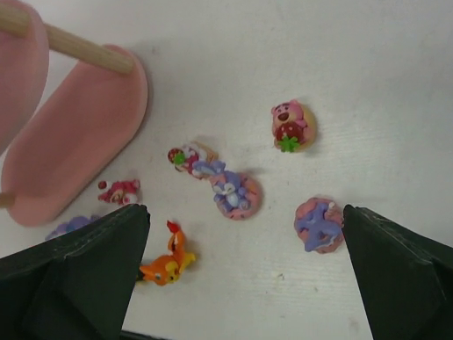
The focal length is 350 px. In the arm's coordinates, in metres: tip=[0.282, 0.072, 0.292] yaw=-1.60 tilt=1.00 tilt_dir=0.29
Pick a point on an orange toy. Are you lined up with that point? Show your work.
Orange toy: at (168, 263)
Where the gripper would land if lowered straight down: (349, 173)
Gap right in the image ≈ -0.224 m
Gap up in the image ≈ -0.120 m
Image right, in the arm's axes = (cos(yaw), sin(yaw)) = (cos(-1.60), sin(-1.60)) = (-0.029, -1.000)
Image up, in the arm's axes = (-sin(yaw), cos(yaw)) = (1.000, -0.029)
Move = gap right × image right + gap up × image up = -0.224 × (-0.029, -1.000) + (-0.120) × (1.000, -0.029) = (-0.114, 0.227) m
New position = tip + move = (0.282, 0.072) + (-0.114, 0.227) = (0.168, 0.299) m
Length of the move = √((-0.114)² + 0.227²) = 0.254 m
Lined up (within 0.02 m)? 0.254 ≥ 0.02, so no
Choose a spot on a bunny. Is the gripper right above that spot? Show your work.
Bunny: at (233, 192)
Where the gripper would land if lowered straight down: (349, 173)
Gap right in the image ≈ -0.139 m
Gap up in the image ≈ -0.026 m
Image right, in the arm's axes = (cos(yaw), sin(yaw)) = (cos(-1.60), sin(-1.60)) = (-0.029, -1.000)
Image up, in the arm's axes = (-sin(yaw), cos(yaw)) = (1.000, -0.029)
Move = gap right × image right + gap up × image up = -0.139 × (-0.029, -1.000) + (-0.026) × (1.000, -0.029) = (-0.022, 0.140) m
New position = tip + move = (0.282, 0.072) + (-0.022, 0.140) = (0.260, 0.212) m
Length of the move = √((-0.022)² + 0.140²) = 0.142 m
Lined up (within 0.02 m)? 0.142 ≥ 0.02, so no
